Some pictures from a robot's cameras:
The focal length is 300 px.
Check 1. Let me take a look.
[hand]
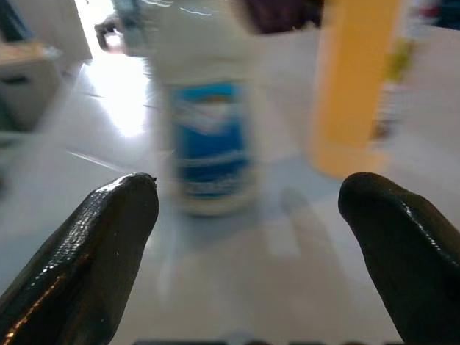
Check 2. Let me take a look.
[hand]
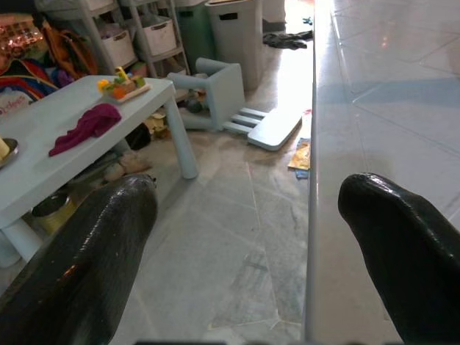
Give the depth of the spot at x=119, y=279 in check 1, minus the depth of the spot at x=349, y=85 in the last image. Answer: -20.9 centimeters
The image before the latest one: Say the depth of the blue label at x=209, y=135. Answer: around 16.7 centimeters
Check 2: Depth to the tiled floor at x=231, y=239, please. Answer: around 103.3 centimeters
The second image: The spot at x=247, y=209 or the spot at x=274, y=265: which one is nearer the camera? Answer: the spot at x=274, y=265
